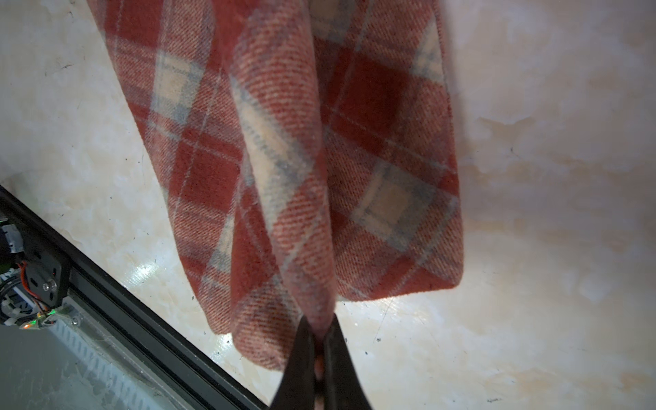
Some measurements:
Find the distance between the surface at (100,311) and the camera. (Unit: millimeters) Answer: I'd estimate 281 mm.
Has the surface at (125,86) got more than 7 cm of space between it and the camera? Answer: yes
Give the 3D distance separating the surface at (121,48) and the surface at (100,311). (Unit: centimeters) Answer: 28.8 cm
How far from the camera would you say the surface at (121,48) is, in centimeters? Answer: I'd estimate 16.4 cm.
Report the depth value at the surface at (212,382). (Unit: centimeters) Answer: Its depth is about 23.7 cm.
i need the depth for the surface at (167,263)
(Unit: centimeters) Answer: It's about 23.5 cm away.
